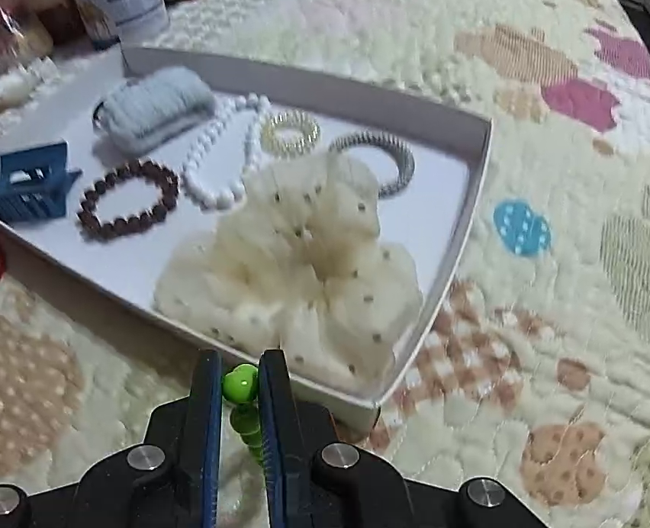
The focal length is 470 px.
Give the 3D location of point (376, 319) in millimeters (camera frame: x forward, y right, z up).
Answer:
(206, 23, -24)

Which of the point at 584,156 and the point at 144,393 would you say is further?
the point at 584,156

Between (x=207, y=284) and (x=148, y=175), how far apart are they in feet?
0.421

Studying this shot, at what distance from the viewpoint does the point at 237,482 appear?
193 mm

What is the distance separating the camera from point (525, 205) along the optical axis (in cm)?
28.9

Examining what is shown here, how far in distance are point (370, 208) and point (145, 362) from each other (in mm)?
140

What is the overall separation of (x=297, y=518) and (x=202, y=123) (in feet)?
1.061

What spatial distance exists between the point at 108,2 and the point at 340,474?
1.653 ft

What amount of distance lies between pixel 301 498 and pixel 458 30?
48.0cm

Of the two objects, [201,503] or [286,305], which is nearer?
[201,503]

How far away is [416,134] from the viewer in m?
0.324

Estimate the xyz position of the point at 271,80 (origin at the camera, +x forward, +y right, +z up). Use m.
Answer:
(0.348, -0.038, 0.143)

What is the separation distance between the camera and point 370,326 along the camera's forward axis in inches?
8.04

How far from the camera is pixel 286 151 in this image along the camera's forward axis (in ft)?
1.046

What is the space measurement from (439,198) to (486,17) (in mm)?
306

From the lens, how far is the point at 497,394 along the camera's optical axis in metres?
0.217

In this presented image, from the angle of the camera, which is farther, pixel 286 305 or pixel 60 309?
pixel 60 309

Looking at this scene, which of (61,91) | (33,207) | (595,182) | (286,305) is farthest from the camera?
(61,91)

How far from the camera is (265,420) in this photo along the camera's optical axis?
0.101m

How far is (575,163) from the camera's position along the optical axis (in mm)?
315

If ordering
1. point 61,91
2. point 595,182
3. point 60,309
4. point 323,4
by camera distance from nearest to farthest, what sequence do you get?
point 60,309
point 595,182
point 61,91
point 323,4

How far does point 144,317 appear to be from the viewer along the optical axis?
226 millimetres

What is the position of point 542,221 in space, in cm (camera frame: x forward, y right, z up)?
(28.1, 14.2, 2.5)
